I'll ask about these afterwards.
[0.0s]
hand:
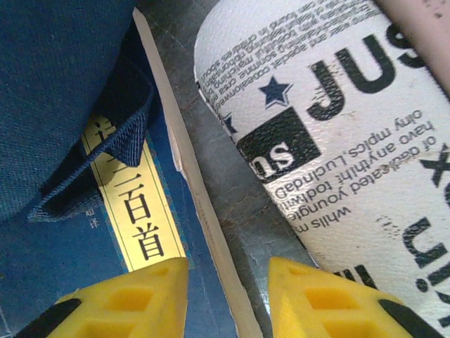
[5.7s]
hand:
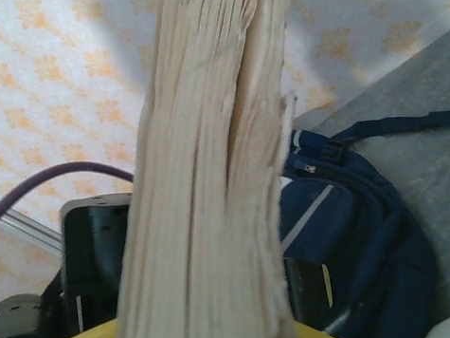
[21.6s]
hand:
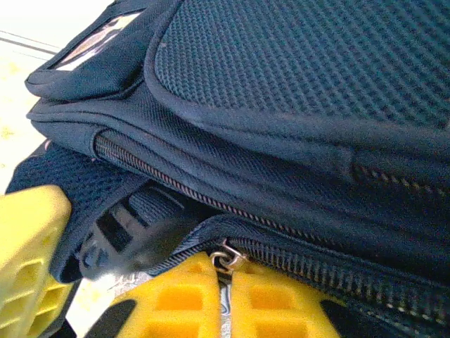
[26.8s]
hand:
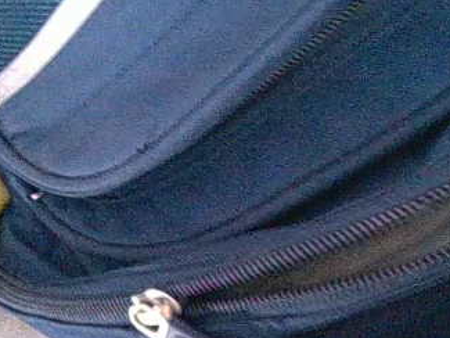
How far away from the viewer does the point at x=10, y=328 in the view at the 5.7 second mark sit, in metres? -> about 0.221 meters
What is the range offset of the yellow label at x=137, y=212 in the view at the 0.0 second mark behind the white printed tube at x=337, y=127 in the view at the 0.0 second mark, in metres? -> about 0.041 meters
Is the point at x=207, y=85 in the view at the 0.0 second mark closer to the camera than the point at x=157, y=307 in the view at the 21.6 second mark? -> no
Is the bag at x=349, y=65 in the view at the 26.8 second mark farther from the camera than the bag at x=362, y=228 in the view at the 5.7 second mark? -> no
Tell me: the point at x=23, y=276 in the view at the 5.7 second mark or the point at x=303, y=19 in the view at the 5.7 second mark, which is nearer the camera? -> the point at x=303, y=19 in the view at the 5.7 second mark
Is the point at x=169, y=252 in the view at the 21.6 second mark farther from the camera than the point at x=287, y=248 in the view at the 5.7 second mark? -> no
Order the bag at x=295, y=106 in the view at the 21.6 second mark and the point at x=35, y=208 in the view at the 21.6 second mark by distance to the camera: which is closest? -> the bag at x=295, y=106 in the view at the 21.6 second mark
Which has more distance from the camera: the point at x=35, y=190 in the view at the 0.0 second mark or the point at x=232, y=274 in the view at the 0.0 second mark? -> the point at x=232, y=274 in the view at the 0.0 second mark
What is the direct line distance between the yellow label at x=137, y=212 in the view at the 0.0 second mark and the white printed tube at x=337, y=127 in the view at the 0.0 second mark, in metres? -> about 0.084 meters
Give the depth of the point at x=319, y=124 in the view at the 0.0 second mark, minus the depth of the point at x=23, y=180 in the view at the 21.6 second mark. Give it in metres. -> -0.049 meters
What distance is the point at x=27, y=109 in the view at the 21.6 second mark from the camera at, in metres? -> about 0.593 meters
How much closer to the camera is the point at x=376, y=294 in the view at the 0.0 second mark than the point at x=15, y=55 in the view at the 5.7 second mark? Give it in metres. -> 0.546 meters
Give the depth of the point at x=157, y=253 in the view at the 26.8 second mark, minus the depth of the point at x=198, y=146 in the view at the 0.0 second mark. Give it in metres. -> 0.046 meters
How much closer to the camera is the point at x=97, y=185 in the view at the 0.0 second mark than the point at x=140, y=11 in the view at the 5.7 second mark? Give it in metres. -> 0.436 meters
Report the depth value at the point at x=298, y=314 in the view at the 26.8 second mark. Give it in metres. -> about 0.128 meters
